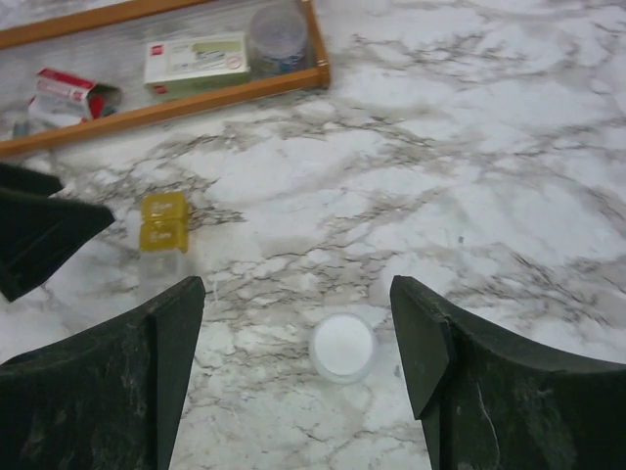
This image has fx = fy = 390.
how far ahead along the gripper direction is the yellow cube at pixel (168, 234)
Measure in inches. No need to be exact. Approximately 6 in.
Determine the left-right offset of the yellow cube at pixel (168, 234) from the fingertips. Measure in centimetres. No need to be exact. Around 13 cm to the left.
